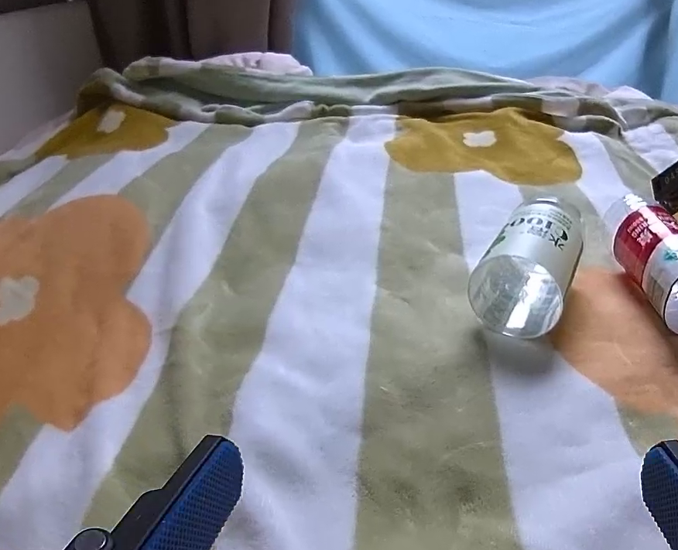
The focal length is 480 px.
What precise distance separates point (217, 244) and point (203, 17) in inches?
27.93

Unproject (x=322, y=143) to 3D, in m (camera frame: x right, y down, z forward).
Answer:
(-0.024, -0.161, 0.573)

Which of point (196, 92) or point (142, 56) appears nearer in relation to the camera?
point (196, 92)

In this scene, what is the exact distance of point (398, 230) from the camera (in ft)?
1.33

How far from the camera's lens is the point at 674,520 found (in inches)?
2.90

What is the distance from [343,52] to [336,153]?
2.251 ft

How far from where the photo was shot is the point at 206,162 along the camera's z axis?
1.724ft

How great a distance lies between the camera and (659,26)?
0.91m

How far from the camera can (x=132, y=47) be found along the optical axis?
0.93 meters

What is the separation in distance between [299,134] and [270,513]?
1.640 ft

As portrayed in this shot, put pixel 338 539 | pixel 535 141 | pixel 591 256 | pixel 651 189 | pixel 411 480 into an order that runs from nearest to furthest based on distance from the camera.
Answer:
pixel 338 539, pixel 411 480, pixel 591 256, pixel 651 189, pixel 535 141

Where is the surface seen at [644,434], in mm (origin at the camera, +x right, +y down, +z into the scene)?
(156, 83, 200)

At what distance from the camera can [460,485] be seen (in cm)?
19.9

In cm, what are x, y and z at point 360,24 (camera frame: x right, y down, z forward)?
(2.4, -60.7, 104.8)

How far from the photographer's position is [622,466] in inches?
7.29

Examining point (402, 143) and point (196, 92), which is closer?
point (402, 143)

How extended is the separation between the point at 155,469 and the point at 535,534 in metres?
0.18

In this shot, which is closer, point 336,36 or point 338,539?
point 338,539

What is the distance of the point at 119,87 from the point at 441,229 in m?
0.57

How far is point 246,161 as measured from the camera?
528mm

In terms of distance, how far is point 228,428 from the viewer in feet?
0.77

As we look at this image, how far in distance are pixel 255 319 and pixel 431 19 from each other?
977mm

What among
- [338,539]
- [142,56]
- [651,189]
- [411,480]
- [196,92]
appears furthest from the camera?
[142,56]
